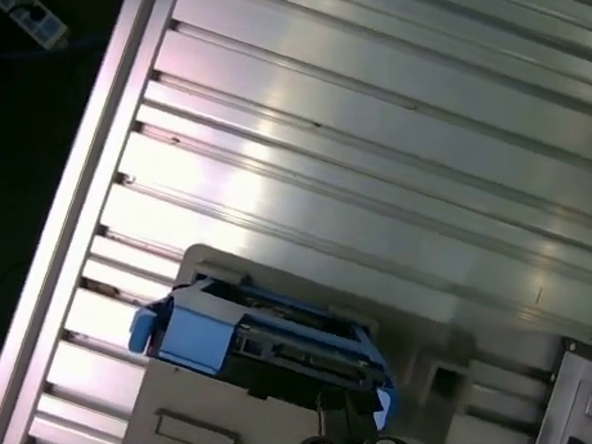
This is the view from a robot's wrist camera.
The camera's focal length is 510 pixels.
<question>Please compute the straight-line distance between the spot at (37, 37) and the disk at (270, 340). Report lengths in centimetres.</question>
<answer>124.3 centimetres</answer>
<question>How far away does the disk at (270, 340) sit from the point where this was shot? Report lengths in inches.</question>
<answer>8.6 inches</answer>
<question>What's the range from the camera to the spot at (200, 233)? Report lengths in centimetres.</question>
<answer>37.4 centimetres</answer>
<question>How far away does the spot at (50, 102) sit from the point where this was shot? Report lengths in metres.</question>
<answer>1.211 metres</answer>
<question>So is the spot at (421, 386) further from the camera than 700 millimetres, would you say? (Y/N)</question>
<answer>N</answer>
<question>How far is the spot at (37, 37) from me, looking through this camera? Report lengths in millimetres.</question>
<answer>1199 millimetres</answer>
